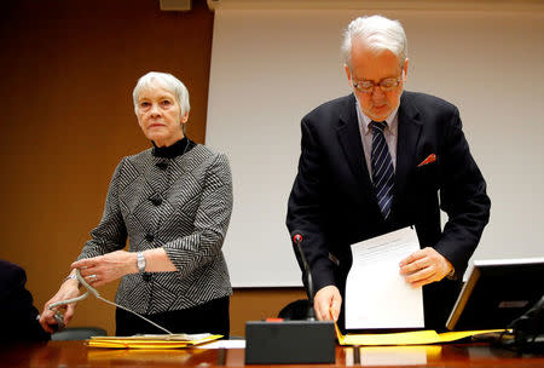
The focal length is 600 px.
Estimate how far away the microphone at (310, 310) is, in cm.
137.0
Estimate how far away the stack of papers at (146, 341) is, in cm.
150.2
